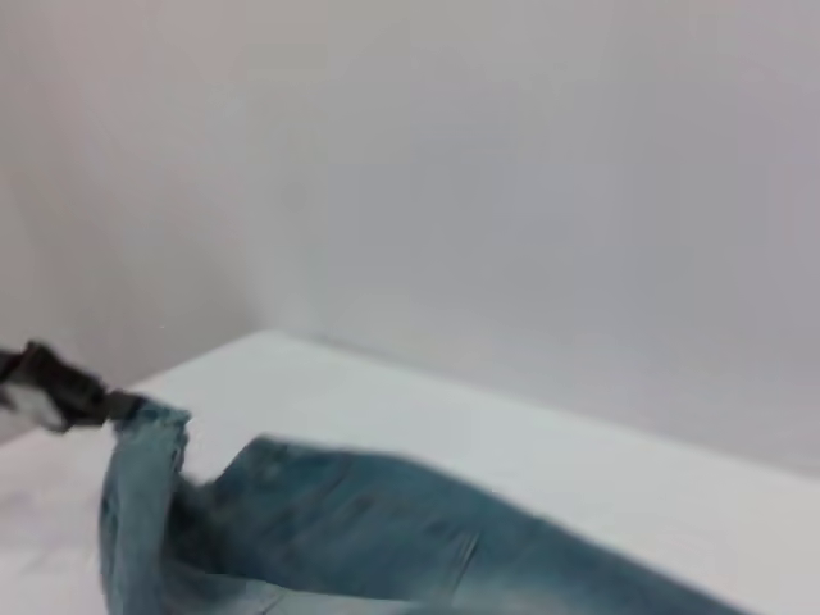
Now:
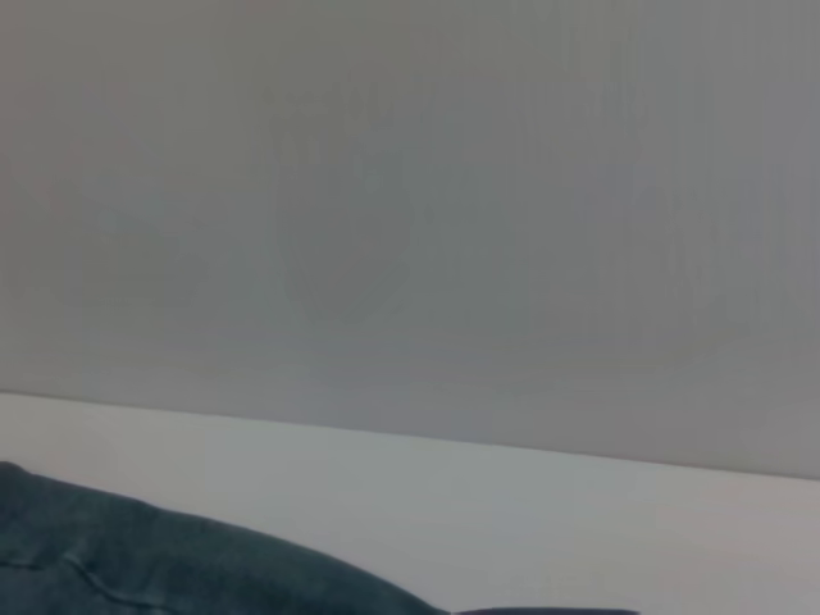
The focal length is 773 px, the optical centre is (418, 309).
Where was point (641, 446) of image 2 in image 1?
out of view
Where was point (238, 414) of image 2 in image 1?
[582, 403]
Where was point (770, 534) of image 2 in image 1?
out of view
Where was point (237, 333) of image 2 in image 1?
[589, 341]
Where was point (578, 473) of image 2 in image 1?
out of view
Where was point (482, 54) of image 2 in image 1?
out of view
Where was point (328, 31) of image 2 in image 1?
[700, 124]
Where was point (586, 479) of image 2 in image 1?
out of view
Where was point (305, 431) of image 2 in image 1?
[638, 426]
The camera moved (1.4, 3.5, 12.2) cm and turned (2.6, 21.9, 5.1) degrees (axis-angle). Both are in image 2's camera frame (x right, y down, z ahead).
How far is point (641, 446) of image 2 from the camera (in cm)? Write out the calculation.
In image 1: out of view, so can't triangulate
Depth ≈ 37.5 cm
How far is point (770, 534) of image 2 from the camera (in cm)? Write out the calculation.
In image 1: out of view, so can't triangulate
Depth ≈ 31.8 cm
